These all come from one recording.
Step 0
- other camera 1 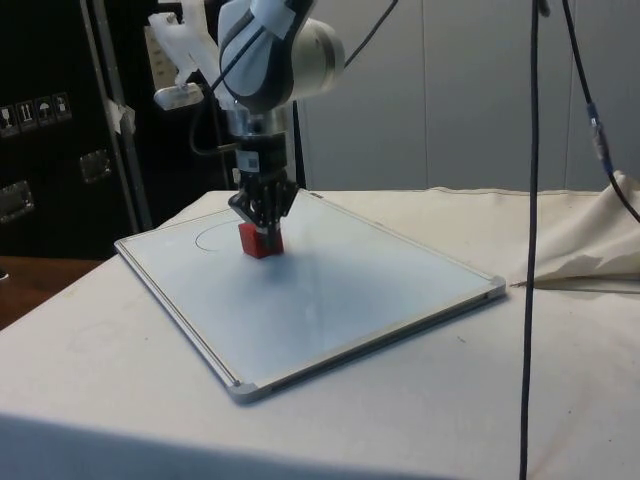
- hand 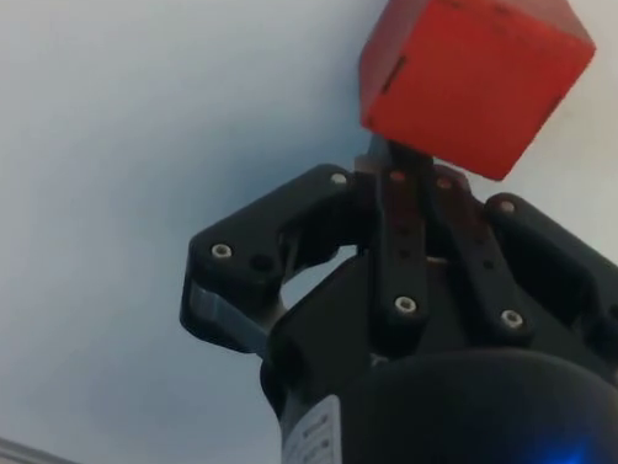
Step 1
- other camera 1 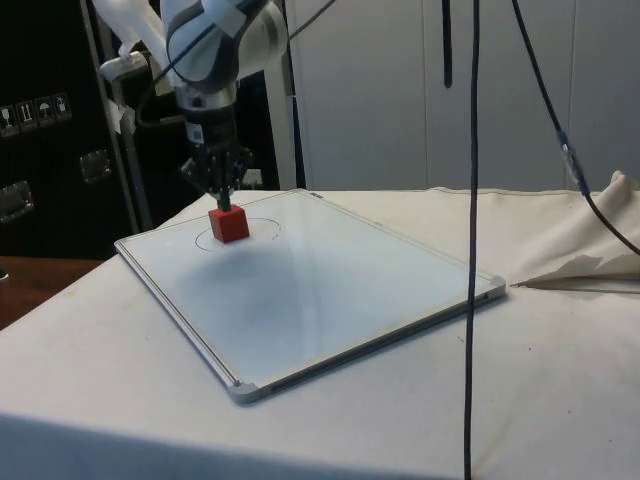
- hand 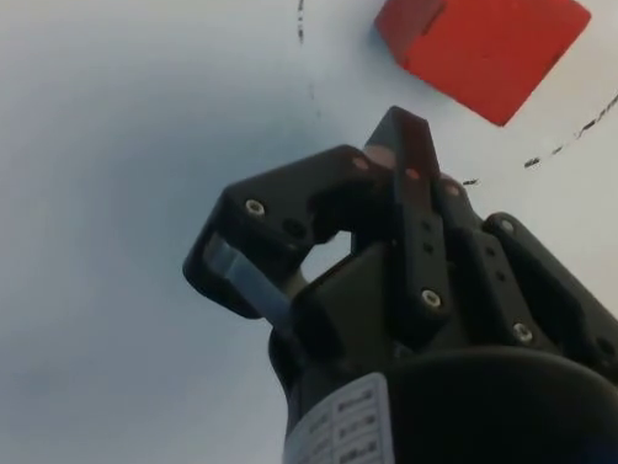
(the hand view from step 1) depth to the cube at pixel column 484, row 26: 26.1cm
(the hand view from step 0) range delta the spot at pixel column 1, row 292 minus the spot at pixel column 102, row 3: 8.6cm
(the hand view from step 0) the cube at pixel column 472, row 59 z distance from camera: 20.7cm
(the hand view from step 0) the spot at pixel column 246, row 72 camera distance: 27.7cm
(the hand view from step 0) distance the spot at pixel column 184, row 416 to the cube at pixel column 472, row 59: 26.9cm
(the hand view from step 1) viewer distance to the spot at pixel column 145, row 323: 38.6cm
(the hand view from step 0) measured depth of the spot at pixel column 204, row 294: 16.2cm
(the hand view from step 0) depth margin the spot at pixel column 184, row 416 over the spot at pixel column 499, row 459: 29.7cm
